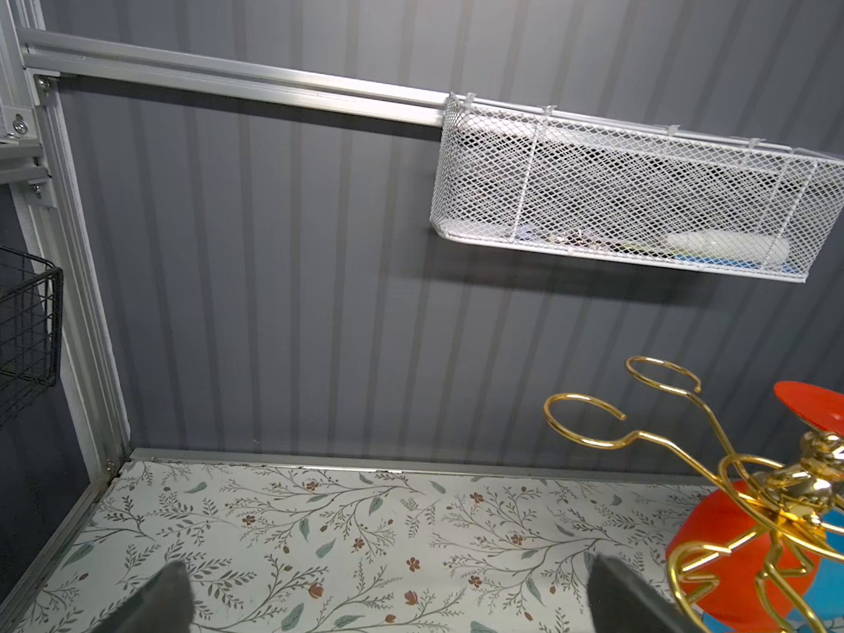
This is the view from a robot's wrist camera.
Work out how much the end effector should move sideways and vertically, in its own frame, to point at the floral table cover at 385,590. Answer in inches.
It's 0.1 inches left and 13.6 inches down.
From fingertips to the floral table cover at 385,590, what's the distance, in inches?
16.4 inches away.
